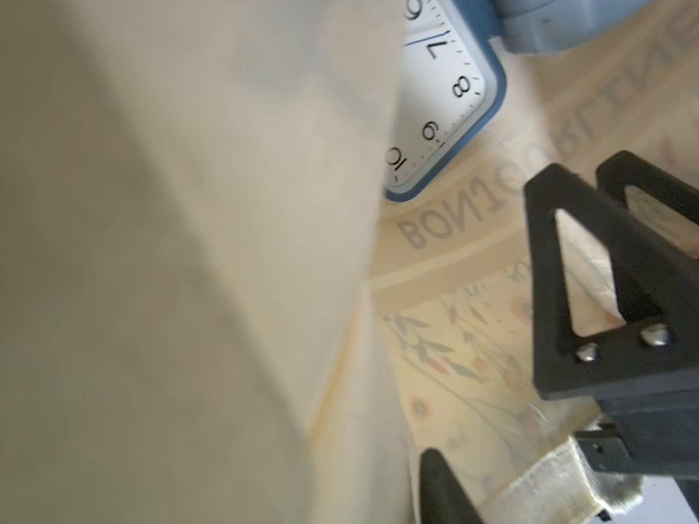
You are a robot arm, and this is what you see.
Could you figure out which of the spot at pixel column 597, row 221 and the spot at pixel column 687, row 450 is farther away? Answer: spot at pixel column 597, row 221
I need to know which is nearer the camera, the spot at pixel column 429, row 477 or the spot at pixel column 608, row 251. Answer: spot at pixel column 429, row 477
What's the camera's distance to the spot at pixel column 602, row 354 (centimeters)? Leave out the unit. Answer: 10.2
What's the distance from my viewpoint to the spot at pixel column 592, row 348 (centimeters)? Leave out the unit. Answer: 10.5
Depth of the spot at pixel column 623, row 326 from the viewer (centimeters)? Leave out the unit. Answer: 10.2
